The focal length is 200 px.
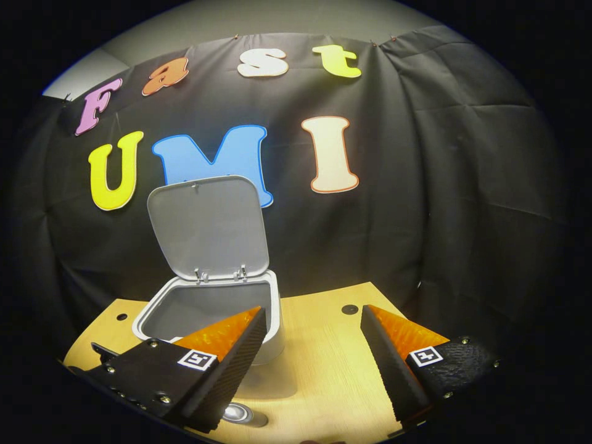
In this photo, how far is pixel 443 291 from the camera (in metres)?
0.594

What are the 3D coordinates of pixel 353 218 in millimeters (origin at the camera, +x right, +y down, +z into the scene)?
(199, -14, 672)

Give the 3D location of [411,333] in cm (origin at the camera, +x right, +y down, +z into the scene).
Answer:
(6.5, 7.4, 8.2)

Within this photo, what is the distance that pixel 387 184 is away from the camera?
657mm

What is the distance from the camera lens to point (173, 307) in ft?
0.917

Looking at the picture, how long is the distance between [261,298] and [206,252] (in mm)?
143

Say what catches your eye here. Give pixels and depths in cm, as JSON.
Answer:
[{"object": "bin", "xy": [213, 305], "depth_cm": 35.2}, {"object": "desktop", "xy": [349, 309], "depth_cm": 57.4}]

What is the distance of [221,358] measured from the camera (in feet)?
0.229

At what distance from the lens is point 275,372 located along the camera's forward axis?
34.0 cm

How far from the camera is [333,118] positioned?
0.581m

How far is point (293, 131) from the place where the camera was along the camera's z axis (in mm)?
566

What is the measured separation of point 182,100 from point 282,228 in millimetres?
629

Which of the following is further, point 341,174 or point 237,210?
point 341,174

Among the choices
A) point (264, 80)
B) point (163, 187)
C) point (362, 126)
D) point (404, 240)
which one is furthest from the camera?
point (404, 240)

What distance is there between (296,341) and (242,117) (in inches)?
29.92

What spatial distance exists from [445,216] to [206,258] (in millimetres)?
766

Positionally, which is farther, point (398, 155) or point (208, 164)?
point (398, 155)

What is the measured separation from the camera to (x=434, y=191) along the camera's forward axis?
2.004ft
